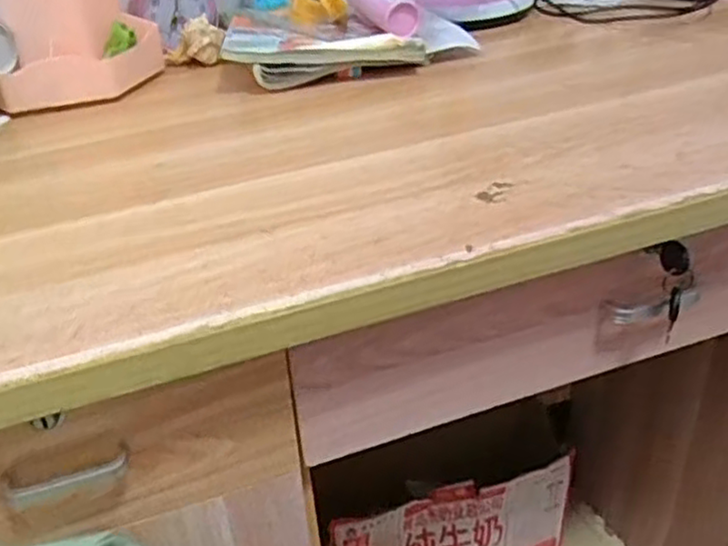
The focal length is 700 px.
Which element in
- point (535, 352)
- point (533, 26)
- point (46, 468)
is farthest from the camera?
point (533, 26)

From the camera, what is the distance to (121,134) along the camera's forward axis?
580mm

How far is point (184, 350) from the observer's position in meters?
0.332

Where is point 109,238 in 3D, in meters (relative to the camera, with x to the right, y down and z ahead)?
(-0.157, -0.021, 0.418)

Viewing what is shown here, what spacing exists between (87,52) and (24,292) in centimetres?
36.8

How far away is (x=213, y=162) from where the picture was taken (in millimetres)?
515

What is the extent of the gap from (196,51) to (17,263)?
1.347 feet

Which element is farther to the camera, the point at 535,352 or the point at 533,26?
the point at 533,26

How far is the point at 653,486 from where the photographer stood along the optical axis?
3.316 ft

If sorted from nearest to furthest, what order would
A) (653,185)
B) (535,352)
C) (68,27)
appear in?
(653,185) < (535,352) < (68,27)

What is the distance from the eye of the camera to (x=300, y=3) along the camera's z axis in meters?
0.734

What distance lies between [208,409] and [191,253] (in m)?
0.091

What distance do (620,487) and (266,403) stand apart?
2.556 feet

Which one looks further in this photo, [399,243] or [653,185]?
[653,185]

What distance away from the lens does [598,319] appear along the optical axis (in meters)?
0.489

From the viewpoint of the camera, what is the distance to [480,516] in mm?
939

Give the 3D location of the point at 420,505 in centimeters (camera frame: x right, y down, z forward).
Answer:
(7.0, 29.8, 90.5)

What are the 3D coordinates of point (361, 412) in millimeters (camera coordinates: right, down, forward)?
(-2, 90, 451)

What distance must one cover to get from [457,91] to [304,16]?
0.732 ft

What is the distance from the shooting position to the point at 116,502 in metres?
0.406

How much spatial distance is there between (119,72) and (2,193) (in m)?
0.230

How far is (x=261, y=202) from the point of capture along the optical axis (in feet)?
1.474

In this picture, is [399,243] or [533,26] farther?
[533,26]
